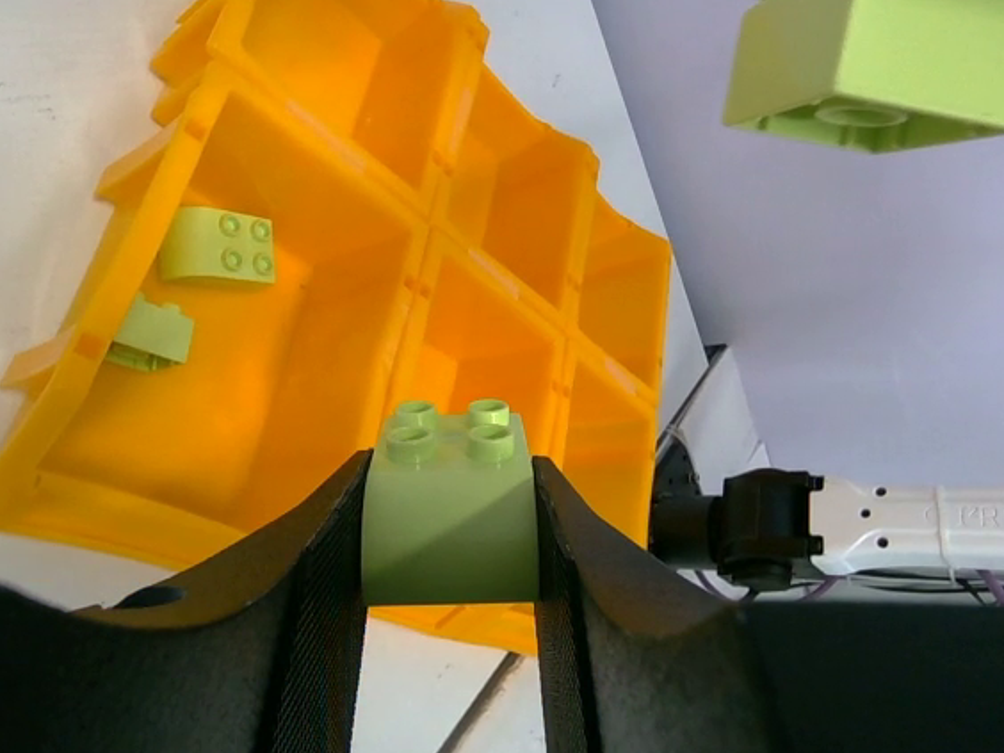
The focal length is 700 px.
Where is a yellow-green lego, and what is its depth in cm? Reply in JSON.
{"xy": [212, 244], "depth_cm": 30.8}
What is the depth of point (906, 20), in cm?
8.9
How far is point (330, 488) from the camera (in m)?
0.12
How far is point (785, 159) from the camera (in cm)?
67.3
